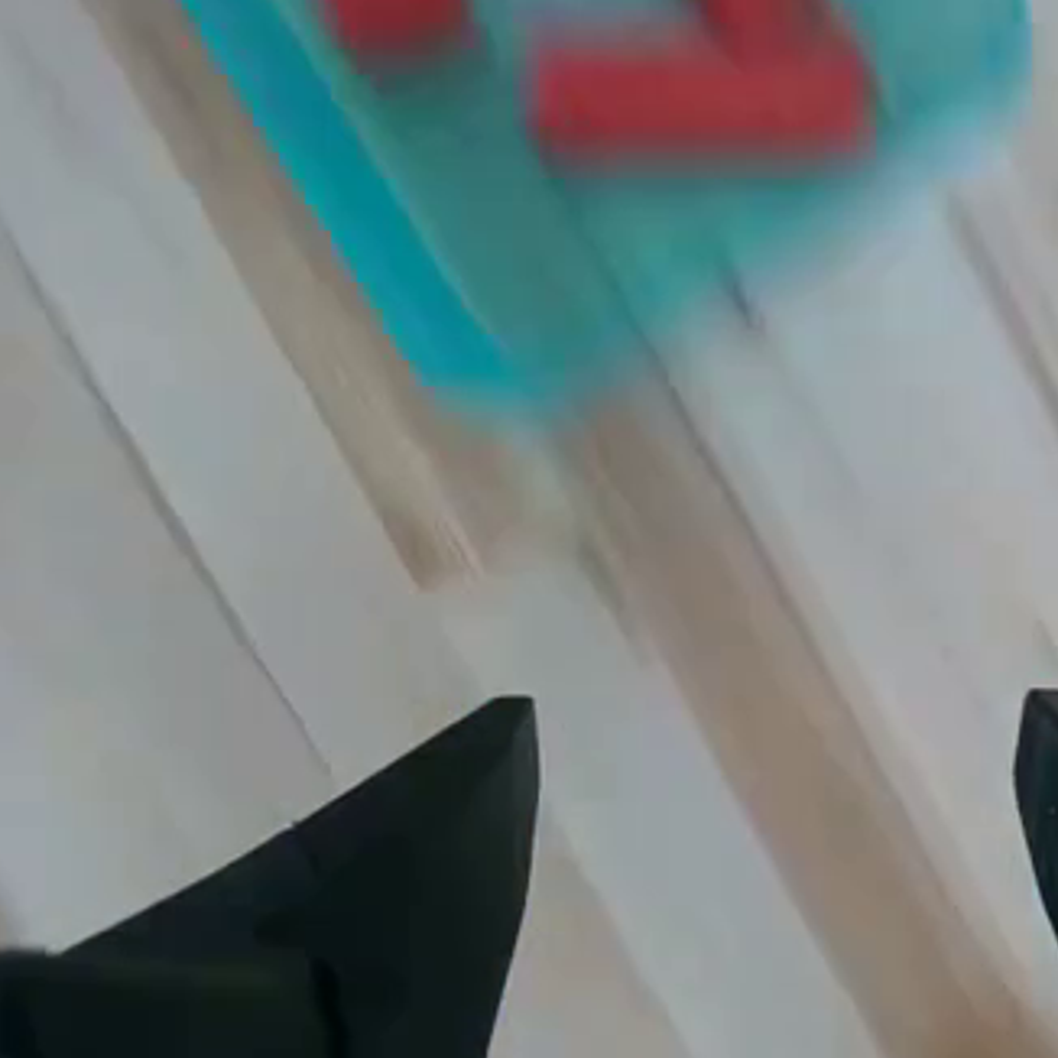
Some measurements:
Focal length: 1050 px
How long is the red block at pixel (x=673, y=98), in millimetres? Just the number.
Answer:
75
